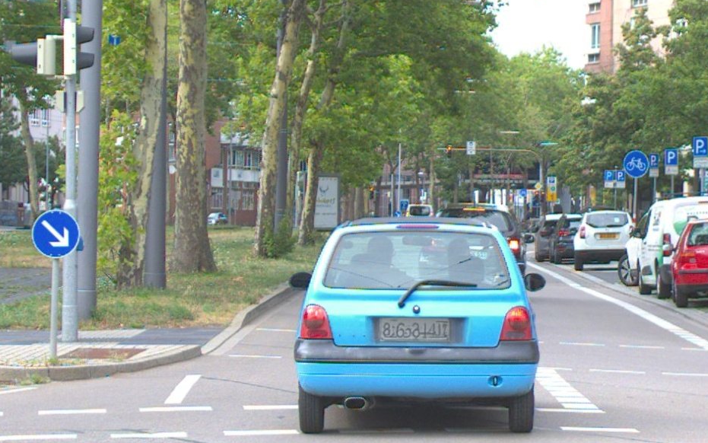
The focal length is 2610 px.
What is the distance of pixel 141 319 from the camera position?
30863mm

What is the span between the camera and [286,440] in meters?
17.1

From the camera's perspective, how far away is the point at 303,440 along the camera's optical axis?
56.0 ft

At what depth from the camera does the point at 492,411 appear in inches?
640

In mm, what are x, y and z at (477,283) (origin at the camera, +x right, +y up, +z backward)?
(809, -405, -17139)

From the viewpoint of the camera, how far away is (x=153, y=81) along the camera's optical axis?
3389 cm

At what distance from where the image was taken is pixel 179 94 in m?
34.2

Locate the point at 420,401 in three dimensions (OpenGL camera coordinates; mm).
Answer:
(417, -1108, -16154)

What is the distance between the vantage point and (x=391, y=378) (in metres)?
16.1

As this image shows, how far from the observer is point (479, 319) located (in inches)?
638

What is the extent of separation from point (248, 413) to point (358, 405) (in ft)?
9.03

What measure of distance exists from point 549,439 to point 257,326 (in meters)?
14.6

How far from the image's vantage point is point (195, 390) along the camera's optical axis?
2104cm

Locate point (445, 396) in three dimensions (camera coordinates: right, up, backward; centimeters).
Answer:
(57, -108, -1612)
